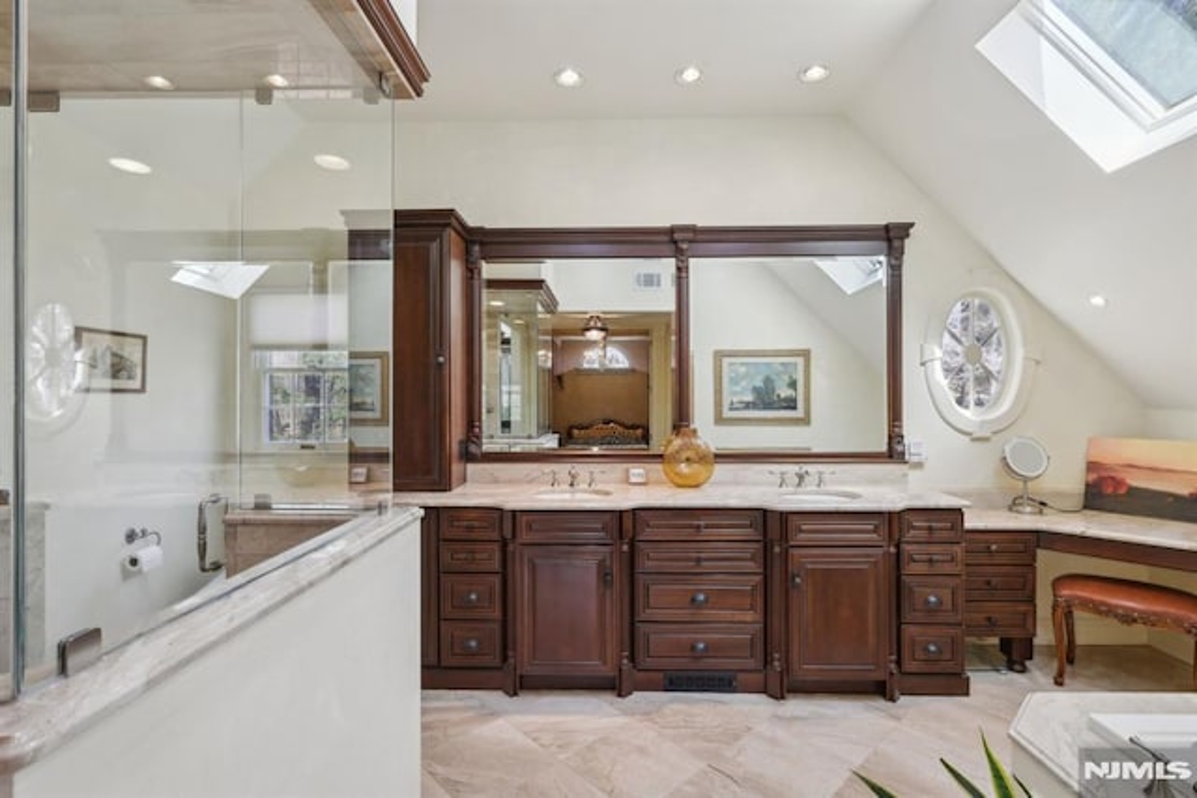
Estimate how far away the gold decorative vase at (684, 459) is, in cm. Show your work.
Edge pixels: (684, 422), (685, 488)
Physical size ≈ 35.5 cm
Size in pixels = √((685 - 684)² + (488 - 422)²) = 66 px
Focal length ≈ 580 px
Distance = focal length × physical size / size in pixels = 580 × 35.5 / 66 = 312.0 cm
